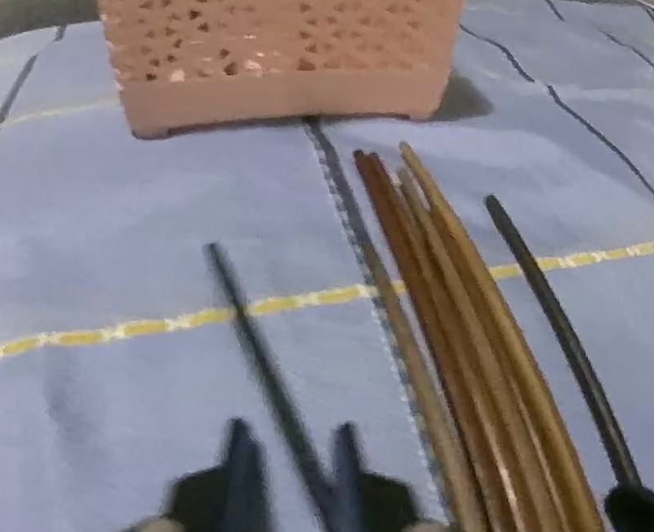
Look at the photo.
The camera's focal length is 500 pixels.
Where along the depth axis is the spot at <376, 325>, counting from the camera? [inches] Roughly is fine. Close to 6 in.
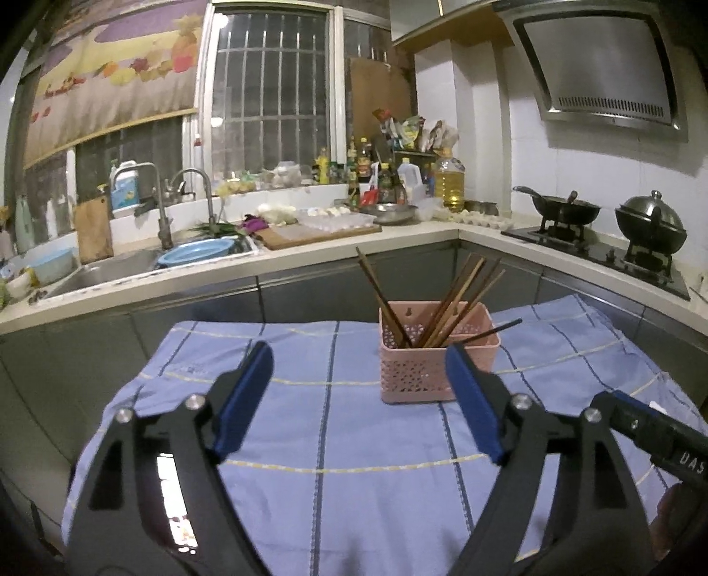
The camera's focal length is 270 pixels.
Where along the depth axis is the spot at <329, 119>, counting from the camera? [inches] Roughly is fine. Close to 49 in.
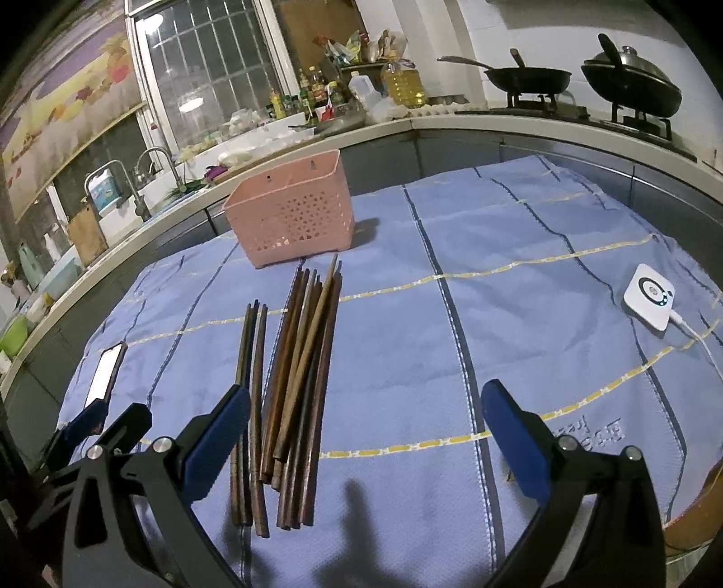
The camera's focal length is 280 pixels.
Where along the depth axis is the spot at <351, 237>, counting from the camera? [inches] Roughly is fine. Close to 14 in.
